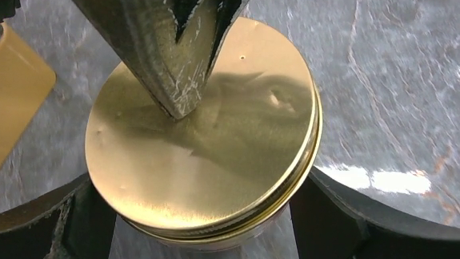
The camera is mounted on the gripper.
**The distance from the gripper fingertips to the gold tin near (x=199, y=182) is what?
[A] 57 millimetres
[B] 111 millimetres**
[A]

